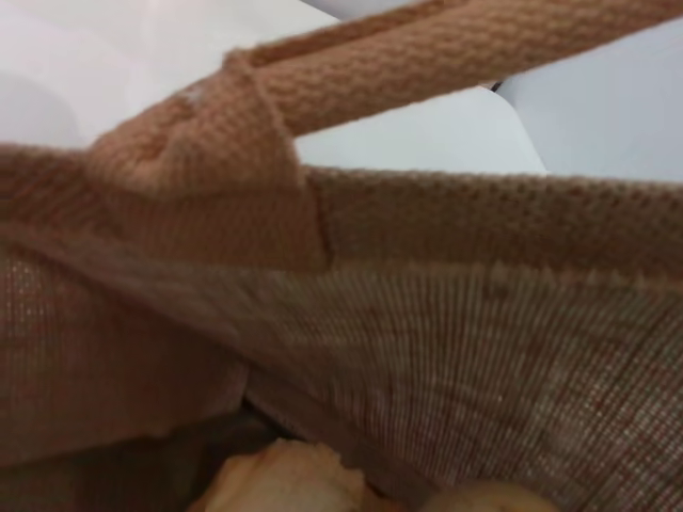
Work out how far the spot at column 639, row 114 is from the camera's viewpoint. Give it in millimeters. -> approx. 573 millimeters
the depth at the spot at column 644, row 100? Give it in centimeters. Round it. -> approx. 57 centimeters
